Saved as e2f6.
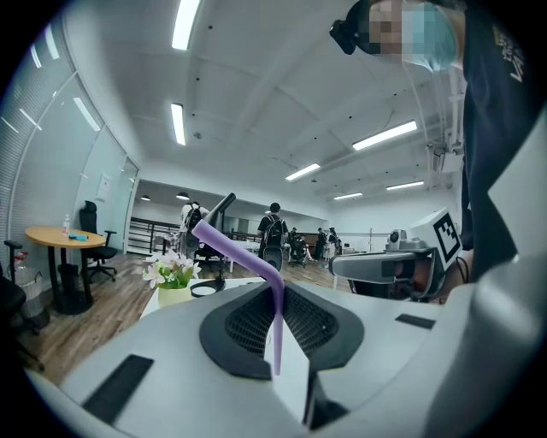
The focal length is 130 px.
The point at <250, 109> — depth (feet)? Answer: approximately 8.0 feet
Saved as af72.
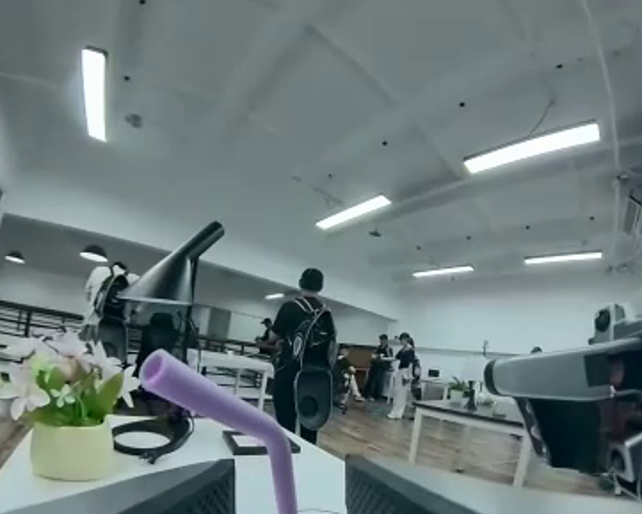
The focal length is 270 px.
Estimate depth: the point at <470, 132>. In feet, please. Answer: approximately 10.1 feet
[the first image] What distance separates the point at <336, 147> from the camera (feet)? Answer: approximately 10.5 feet
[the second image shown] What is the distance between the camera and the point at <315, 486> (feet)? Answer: approximately 1.1 feet
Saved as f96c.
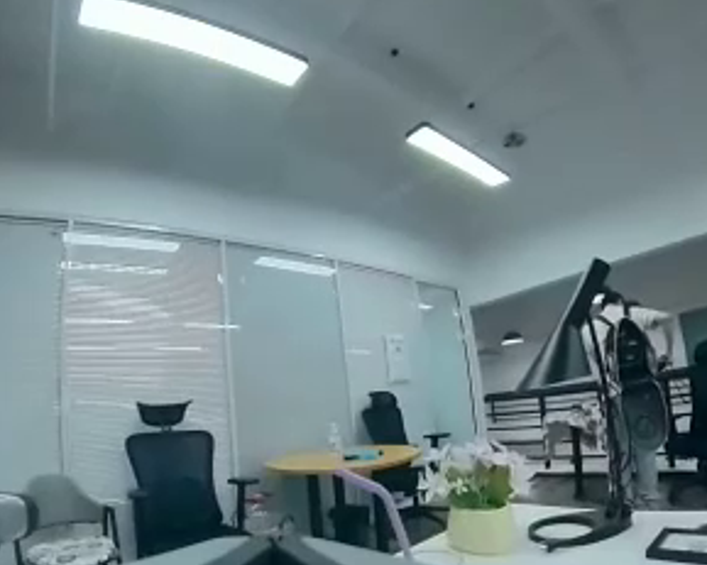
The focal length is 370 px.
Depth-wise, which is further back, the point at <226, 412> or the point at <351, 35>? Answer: the point at <351, 35>
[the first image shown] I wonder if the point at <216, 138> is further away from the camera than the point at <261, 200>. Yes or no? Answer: no
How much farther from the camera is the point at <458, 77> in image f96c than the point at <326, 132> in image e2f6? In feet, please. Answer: 1.9 feet
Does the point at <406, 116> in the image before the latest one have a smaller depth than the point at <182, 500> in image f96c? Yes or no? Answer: no
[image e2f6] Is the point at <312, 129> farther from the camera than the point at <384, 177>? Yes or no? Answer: no
